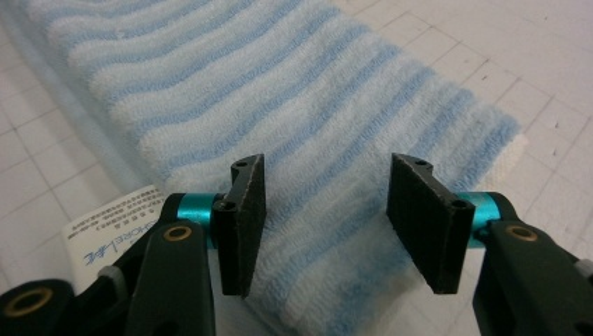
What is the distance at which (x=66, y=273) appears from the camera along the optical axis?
0.339 feet

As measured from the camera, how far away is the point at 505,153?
0.387 ft

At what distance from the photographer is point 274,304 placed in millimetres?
95

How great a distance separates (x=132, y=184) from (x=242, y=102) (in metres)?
0.060

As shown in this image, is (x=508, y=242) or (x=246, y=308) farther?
(x=246, y=308)

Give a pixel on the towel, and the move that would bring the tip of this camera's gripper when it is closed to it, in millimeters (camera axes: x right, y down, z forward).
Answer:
(280, 90), offset (-17, -45, 38)

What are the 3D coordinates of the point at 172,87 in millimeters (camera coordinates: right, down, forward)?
(-59, -38, 145)

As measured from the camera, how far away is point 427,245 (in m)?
0.075

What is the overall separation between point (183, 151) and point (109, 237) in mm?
41

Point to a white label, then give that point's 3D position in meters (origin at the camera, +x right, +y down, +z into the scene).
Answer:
(111, 234), at (-0.068, 0.025, 0.111)

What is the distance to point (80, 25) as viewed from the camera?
15.6 centimetres

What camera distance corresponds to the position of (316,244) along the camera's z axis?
0.306 feet

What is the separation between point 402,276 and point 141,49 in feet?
0.526

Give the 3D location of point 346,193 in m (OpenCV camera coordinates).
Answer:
(0.017, 0.009, 0.104)

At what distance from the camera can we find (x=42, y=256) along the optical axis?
10.6 cm

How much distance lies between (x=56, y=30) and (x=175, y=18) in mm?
58

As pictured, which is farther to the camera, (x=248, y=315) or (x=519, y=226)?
(x=248, y=315)

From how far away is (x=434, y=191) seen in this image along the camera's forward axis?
0.073m

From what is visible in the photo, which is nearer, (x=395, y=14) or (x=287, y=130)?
(x=287, y=130)
